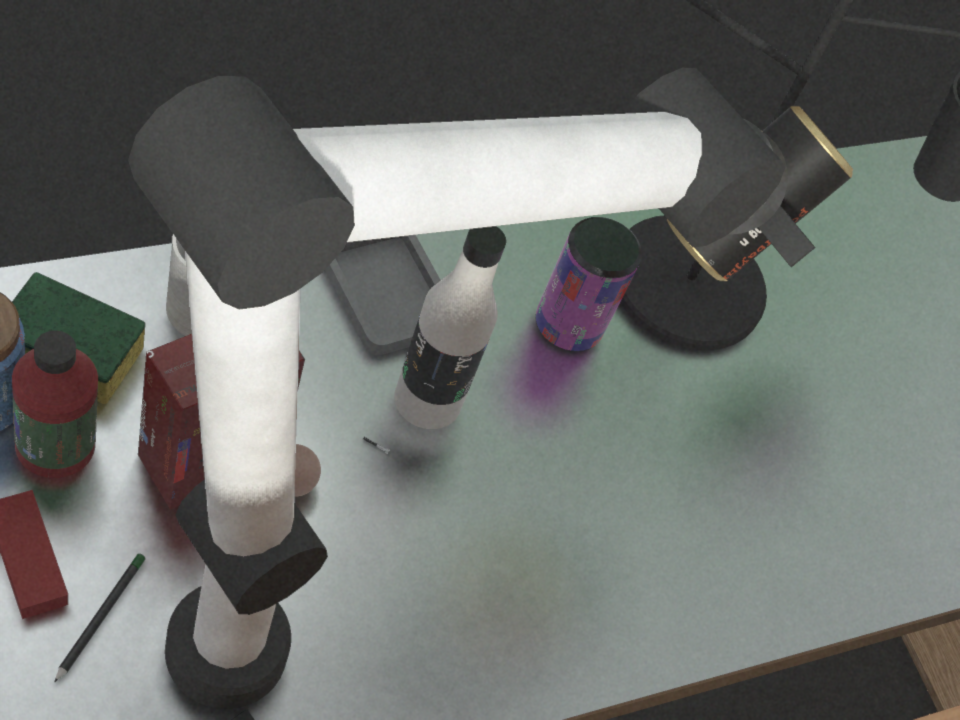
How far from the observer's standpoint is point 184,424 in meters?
1.14

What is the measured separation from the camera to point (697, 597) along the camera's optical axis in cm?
130.4

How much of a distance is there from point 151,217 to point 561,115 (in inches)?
29.87

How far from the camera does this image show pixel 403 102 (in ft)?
8.75

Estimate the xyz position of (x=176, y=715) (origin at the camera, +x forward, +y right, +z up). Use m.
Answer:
(1.150, -0.225, -0.264)

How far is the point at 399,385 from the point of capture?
1326 millimetres

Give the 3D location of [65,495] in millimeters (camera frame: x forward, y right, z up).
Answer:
(1228, -328, -107)

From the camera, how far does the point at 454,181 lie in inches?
29.14

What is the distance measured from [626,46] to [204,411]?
2161 millimetres

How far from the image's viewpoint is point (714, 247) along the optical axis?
3.581ft

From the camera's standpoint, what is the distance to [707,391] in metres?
1.43

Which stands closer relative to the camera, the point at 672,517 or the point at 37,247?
the point at 672,517

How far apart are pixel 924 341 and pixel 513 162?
86.7cm

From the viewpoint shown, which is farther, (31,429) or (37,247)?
(37,247)

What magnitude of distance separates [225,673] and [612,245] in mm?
488

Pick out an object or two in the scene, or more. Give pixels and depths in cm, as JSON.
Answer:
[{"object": "bottle", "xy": [55, 407], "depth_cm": 115.3}]

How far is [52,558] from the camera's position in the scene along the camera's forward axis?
1.18 metres
